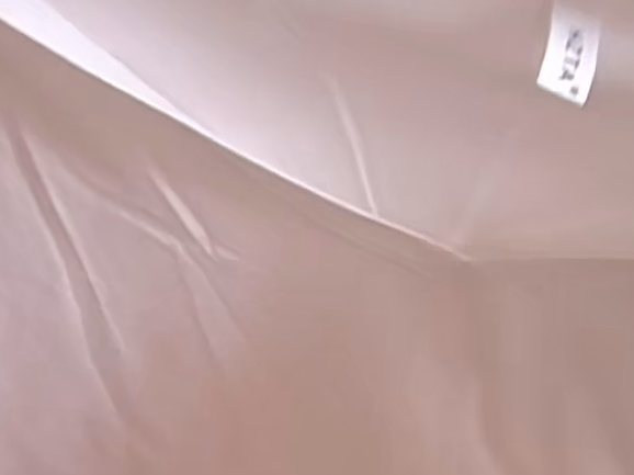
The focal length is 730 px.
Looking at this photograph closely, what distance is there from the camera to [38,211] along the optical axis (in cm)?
21.7

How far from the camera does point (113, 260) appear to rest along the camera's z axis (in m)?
0.227

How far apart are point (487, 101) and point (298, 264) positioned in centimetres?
8.0

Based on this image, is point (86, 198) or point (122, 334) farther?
point (122, 334)

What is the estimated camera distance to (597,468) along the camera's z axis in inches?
11.67

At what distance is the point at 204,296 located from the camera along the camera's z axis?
235 millimetres

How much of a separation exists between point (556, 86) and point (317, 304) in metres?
0.115

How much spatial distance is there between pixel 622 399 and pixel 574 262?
0.077 metres

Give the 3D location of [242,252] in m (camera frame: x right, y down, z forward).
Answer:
(-0.021, 0.004, 0.223)

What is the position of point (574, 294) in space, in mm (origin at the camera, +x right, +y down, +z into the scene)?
(82, 18, 225)

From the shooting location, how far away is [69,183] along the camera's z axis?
210mm

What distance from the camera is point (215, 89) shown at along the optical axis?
0.193 meters

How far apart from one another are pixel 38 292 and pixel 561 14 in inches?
6.78

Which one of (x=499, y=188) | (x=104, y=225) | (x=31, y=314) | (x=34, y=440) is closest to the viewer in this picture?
(x=499, y=188)

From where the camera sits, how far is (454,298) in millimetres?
233

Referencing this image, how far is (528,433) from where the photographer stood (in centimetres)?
29.8

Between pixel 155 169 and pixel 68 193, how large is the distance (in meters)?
0.028

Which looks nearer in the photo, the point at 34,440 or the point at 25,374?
the point at 25,374

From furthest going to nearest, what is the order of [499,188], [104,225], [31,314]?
[31,314] → [104,225] → [499,188]

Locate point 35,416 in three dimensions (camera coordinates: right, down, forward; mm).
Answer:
(-98, 63, 276)

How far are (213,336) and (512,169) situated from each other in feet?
0.380

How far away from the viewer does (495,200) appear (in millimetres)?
202
